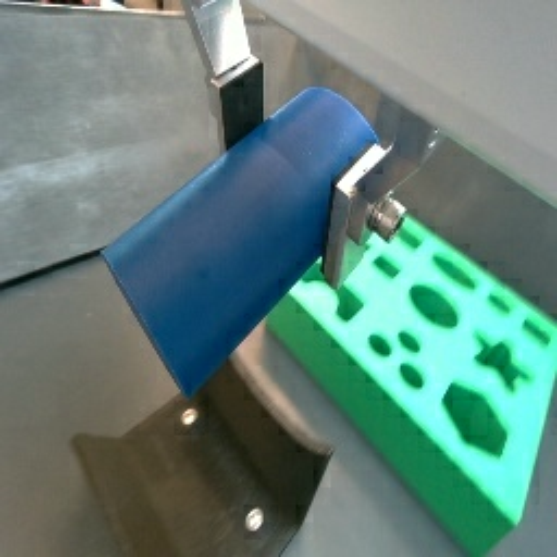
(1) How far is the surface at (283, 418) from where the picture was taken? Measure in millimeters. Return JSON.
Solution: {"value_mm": 223}
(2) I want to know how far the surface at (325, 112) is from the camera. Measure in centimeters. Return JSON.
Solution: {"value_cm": 13.8}
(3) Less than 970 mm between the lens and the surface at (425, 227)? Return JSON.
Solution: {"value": true}
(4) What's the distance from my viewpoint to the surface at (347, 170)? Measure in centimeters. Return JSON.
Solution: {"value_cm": 12.1}
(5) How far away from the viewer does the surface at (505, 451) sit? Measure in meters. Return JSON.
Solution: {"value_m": 0.254}
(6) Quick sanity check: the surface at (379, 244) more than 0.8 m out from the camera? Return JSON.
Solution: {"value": false}
